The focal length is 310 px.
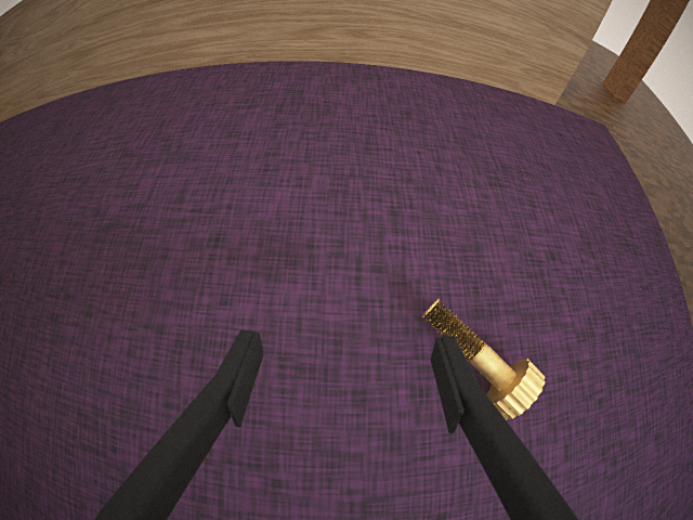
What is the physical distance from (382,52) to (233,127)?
0.35 metres

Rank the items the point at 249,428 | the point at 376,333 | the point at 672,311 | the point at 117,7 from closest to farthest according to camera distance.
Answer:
the point at 249,428
the point at 376,333
the point at 672,311
the point at 117,7

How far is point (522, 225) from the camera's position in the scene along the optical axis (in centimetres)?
24.5

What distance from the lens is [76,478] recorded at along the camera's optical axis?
0.12 metres

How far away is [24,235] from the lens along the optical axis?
0.666 feet

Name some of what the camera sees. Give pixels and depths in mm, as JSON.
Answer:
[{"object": "bolt", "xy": [506, 380], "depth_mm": 160}]

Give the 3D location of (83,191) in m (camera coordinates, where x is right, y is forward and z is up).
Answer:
(-0.266, 0.231, 0.070)

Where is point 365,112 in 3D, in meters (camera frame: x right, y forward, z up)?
(0.019, 0.295, 0.152)

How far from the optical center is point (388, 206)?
24.1cm

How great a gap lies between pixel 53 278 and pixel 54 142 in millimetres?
232

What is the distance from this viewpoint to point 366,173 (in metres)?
0.26

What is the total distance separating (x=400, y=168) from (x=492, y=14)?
40.2 centimetres

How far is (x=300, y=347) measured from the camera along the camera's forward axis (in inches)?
7.40

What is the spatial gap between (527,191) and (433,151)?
0.10 m

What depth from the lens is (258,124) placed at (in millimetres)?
277

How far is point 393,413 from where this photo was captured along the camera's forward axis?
173mm

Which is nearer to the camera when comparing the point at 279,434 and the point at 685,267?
the point at 279,434

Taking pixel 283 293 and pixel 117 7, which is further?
pixel 117 7
